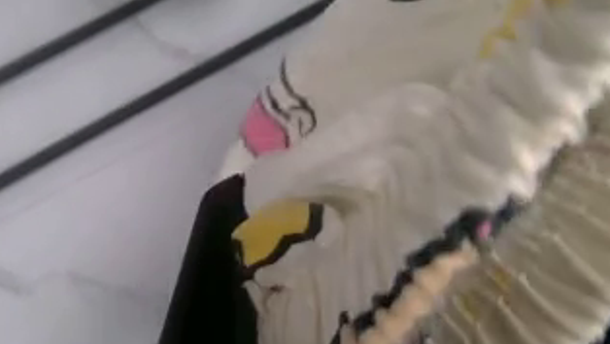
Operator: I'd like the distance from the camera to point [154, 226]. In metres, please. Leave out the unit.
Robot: 0.767
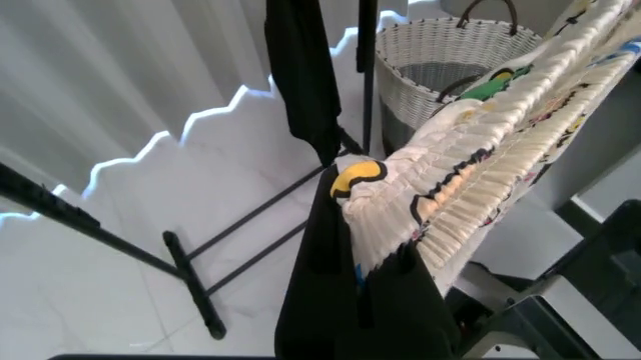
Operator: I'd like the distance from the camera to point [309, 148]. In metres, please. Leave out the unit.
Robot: 1.228
